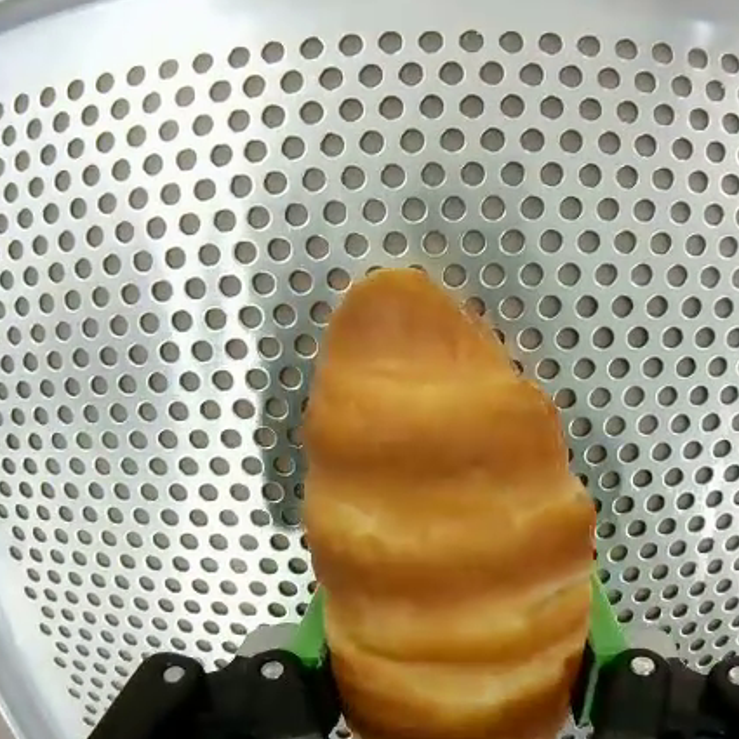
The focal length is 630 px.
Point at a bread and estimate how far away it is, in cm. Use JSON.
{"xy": [447, 515], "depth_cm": 9.6}
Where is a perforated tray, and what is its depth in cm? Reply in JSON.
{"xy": [713, 197], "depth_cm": 12.6}
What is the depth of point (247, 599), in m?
0.155
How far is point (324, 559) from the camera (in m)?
0.102
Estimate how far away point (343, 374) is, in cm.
10.3
